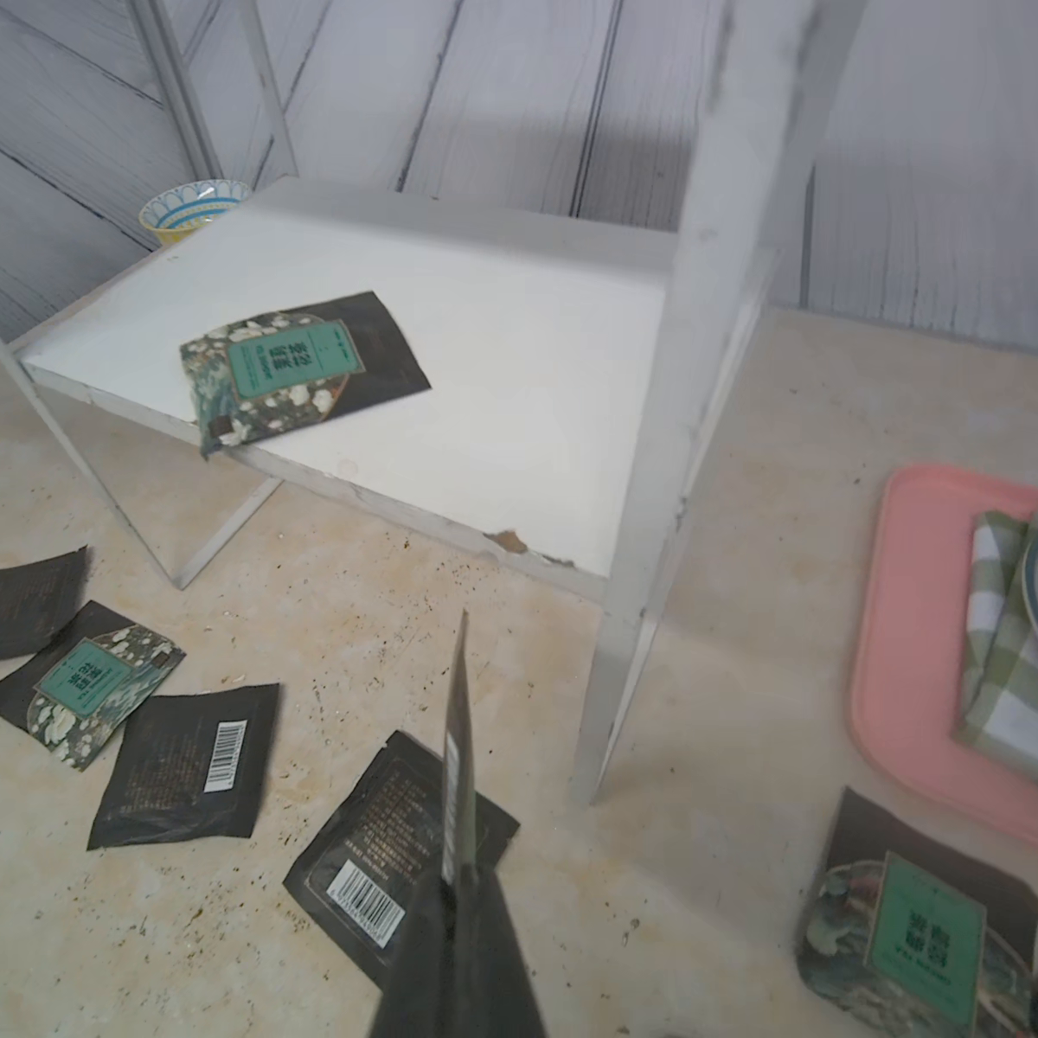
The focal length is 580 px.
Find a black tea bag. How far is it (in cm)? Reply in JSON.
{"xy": [11, 611], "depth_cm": 37.1}
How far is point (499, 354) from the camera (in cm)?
21.3
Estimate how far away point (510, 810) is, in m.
0.280
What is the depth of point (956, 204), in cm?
43.8
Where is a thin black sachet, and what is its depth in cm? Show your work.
Location: (189, 772)
Opposite edges: (178, 696), (189, 839)
Size in pixels = sqrt((189 - 178)^2 + (839 - 696)^2) = 143 px
Actual size ≈ 7.3 cm
Distance = focal length * actual size / size in pixels = 580 * 7.3 / 143 = 29.6 cm
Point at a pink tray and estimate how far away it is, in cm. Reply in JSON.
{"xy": [905, 682], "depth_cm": 29.5}
